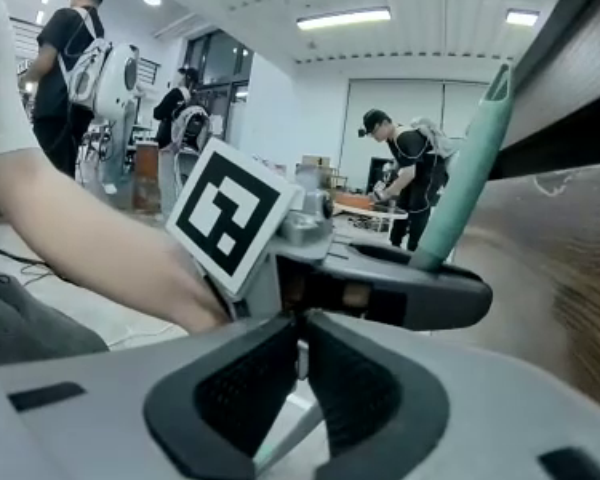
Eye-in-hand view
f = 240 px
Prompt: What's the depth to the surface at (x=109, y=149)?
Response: Approximately 2.03 m.

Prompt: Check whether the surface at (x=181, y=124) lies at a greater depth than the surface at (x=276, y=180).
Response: Yes.

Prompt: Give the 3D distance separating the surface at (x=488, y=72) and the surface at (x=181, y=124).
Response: Approximately 4.53 m.

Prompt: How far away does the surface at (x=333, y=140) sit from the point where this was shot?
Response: Approximately 4.31 m.

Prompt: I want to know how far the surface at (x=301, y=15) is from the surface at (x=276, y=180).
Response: Approximately 3.87 m.

